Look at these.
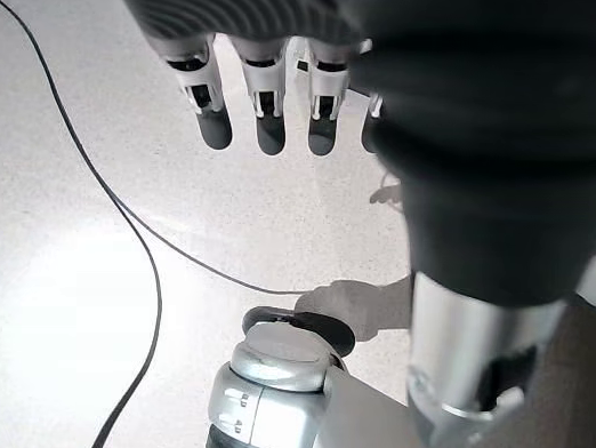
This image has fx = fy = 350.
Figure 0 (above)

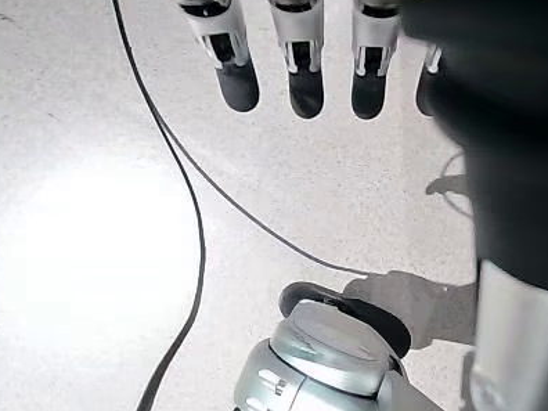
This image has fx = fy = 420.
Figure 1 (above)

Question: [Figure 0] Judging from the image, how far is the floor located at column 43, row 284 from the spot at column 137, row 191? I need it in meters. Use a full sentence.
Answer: The vector from the floor located at column 43, row 284 to the spot at column 137, row 191 has a length of 0.217 m.

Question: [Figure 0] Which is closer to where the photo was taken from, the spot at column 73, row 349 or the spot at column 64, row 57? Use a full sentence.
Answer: The nearer to the camera, of the spot at column 73, row 349 and the spot at column 64, row 57, is the spot at column 73, row 349.

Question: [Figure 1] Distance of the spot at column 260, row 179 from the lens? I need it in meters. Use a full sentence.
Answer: The scene depth at the spot at column 260, row 179 is 0.627 m.

